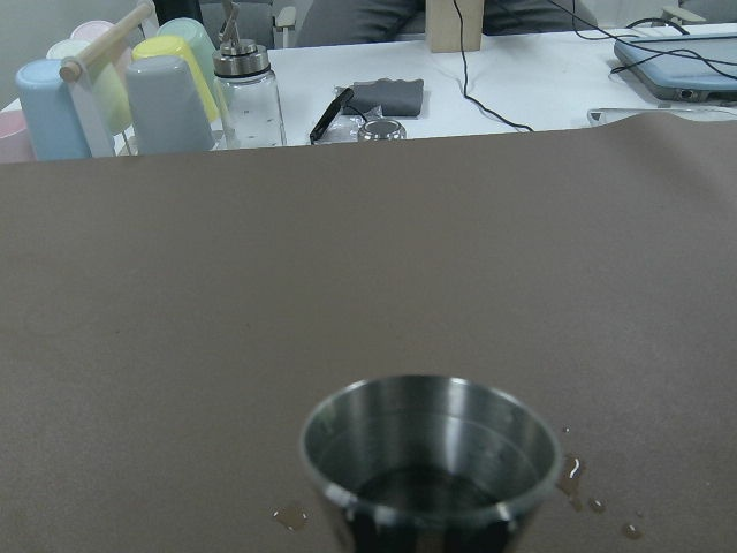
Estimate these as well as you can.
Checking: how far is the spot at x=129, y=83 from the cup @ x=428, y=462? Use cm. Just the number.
43.7
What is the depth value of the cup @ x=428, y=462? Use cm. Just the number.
22.4
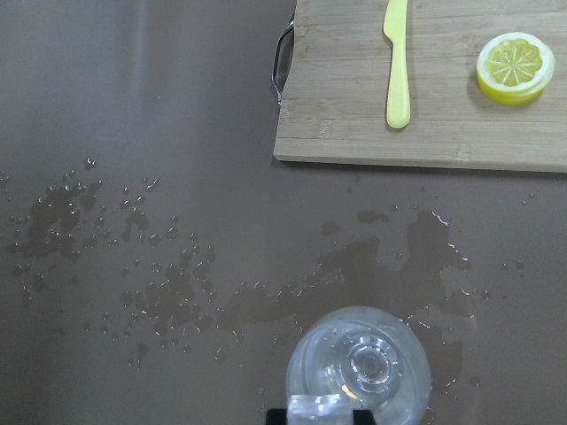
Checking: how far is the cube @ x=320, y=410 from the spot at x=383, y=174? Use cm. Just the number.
29.8
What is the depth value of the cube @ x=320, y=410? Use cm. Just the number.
14.6
